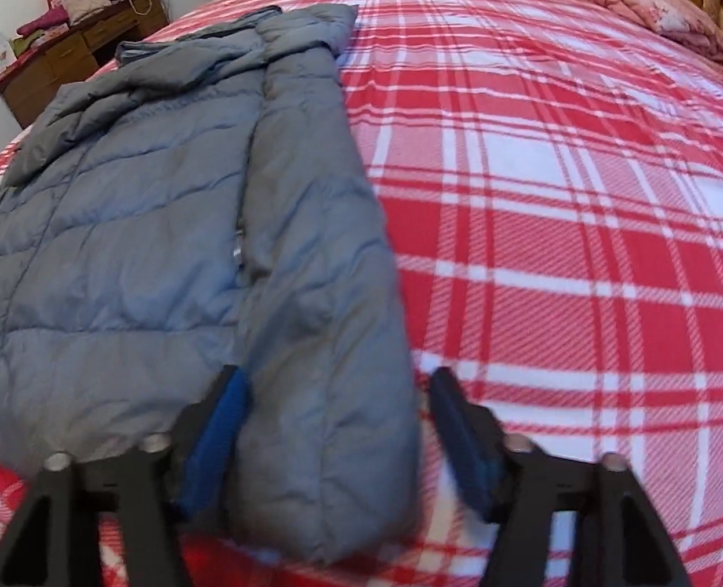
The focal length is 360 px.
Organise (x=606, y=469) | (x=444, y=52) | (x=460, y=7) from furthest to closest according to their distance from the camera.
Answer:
1. (x=460, y=7)
2. (x=444, y=52)
3. (x=606, y=469)

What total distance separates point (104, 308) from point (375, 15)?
47.9 cm

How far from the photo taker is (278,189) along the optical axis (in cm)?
14.8

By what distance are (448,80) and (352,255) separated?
0.610 feet

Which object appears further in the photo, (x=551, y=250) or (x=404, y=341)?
(x=551, y=250)

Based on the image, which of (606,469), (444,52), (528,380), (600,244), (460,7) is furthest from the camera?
(460,7)

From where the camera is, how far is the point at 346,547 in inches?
2.98

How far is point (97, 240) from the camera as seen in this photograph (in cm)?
15.5

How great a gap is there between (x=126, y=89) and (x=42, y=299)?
219 millimetres

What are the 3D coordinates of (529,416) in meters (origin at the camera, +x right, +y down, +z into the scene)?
(0.053, 0.038, 0.097)

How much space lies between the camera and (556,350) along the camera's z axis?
0.355ft

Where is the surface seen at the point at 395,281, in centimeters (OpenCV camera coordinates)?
(1.1, -0.4, 12.0)

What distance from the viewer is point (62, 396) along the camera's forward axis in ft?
0.356

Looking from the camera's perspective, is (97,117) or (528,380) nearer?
(528,380)

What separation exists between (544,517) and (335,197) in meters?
0.128

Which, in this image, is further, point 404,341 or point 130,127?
point 130,127

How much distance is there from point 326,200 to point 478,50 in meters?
0.261

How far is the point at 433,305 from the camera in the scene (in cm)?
12.3

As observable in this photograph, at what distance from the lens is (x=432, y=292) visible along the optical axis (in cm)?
12.5

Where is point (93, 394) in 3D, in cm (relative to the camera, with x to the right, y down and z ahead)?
(-10.8, 4.3, 11.0)

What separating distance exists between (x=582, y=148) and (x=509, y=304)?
0.413 feet

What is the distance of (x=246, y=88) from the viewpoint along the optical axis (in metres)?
0.224

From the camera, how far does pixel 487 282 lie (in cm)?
12.6
